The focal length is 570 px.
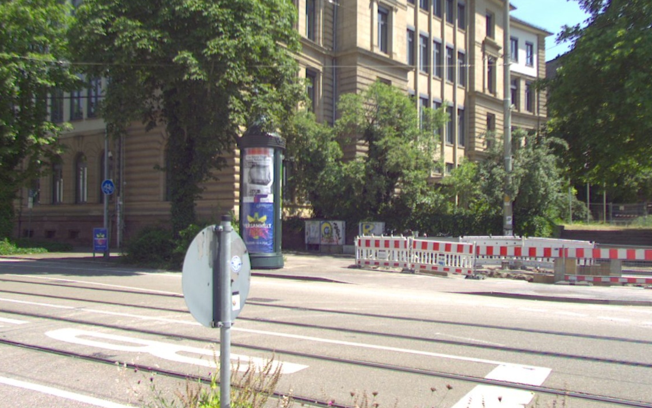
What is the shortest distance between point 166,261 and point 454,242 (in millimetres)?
10426

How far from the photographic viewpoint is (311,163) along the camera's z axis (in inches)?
1096

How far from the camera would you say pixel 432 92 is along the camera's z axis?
41.3m

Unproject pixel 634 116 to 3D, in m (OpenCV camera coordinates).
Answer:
(13.05, -3.60, 25.05)

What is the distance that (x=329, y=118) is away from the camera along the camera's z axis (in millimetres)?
34326

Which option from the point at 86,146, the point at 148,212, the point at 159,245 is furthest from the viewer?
the point at 86,146

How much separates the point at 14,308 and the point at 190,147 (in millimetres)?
11448

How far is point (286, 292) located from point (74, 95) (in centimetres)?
2589

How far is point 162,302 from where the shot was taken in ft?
36.4

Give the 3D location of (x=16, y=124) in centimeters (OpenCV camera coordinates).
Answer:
(-1656, -415, 2990)

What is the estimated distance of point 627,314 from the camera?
10656 mm

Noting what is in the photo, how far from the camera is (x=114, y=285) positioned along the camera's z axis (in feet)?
46.7

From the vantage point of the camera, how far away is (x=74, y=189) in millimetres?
33191

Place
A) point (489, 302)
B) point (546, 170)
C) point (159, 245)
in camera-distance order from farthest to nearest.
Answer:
point (546, 170) > point (159, 245) > point (489, 302)

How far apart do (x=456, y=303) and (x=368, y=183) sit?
1376 cm

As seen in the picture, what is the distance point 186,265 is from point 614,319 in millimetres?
13336

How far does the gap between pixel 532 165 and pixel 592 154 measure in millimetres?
8373

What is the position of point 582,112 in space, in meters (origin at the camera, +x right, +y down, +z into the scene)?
(12.52, -4.32, 28.77)

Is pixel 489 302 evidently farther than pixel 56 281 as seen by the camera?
No

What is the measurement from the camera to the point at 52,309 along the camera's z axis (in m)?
9.86

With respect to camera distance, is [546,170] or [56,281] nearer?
[56,281]

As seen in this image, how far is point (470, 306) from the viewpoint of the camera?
11.5m

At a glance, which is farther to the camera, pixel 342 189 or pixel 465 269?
pixel 342 189
